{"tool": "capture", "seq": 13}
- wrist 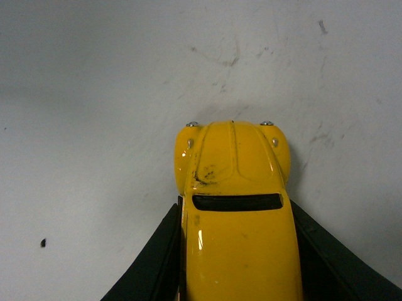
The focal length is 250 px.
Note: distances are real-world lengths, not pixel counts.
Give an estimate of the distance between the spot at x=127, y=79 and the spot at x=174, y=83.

2.6cm.

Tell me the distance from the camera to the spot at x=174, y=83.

13.5cm.

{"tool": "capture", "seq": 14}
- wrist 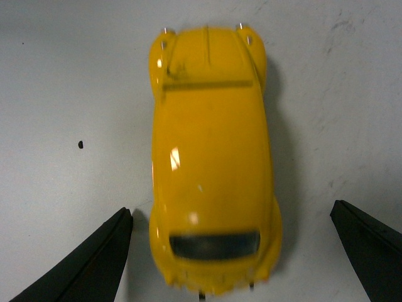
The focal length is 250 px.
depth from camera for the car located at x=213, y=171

7.3cm.

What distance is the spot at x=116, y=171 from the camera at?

10.5cm.

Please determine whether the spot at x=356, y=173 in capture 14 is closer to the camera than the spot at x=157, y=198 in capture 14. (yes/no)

No.

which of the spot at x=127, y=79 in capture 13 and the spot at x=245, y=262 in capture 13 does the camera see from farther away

The spot at x=127, y=79 in capture 13.

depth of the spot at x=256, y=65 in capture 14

9.1cm.

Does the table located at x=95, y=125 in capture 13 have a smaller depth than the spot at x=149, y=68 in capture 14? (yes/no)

No.

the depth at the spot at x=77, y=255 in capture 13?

11.0cm.

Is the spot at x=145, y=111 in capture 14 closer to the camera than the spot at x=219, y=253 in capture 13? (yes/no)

No.

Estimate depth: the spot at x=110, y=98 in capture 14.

11.1cm.

